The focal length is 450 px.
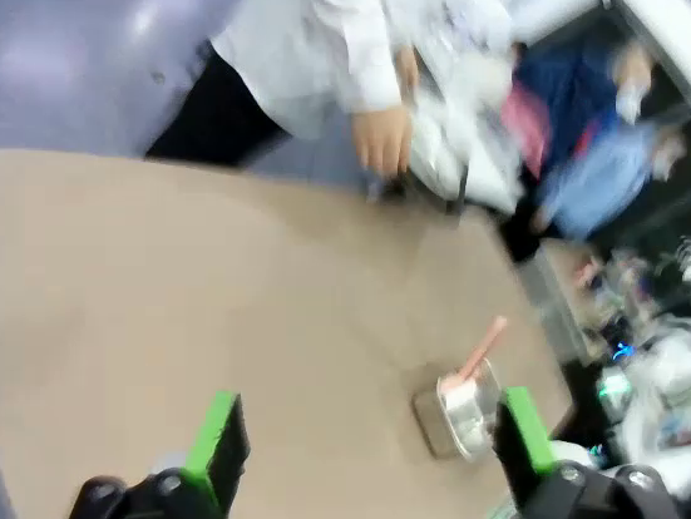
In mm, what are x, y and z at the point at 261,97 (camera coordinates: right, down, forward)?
(-148, -284, 755)

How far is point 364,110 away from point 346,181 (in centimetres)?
183.1

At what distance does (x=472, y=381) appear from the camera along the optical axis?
68.8cm

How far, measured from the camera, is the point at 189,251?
492mm

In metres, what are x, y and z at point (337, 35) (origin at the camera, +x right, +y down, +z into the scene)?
(-0.012, -0.301, 0.564)

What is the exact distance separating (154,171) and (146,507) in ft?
1.588

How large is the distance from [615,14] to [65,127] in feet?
14.555

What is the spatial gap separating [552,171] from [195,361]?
1.957 metres

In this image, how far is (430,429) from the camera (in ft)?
1.976

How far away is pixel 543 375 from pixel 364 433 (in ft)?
2.163

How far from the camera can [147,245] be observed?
1.499 ft

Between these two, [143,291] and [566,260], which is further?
[566,260]

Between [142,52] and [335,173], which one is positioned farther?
[335,173]

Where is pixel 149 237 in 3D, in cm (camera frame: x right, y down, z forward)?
(-21.2, -2.5, 46.2)

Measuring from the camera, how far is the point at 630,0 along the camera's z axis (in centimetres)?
322.1

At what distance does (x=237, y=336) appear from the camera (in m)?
0.485

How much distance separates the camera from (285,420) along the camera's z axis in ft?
1.556

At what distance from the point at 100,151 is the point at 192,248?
3.897ft

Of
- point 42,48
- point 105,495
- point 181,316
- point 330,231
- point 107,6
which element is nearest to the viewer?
point 105,495

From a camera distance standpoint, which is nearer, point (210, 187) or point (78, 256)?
point (78, 256)

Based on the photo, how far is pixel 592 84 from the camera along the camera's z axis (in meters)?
1.678

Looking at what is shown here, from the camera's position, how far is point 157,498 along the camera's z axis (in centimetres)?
9.0

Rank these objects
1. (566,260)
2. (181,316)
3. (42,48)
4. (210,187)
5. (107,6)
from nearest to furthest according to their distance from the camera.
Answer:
(181,316)
(210,187)
(42,48)
(107,6)
(566,260)
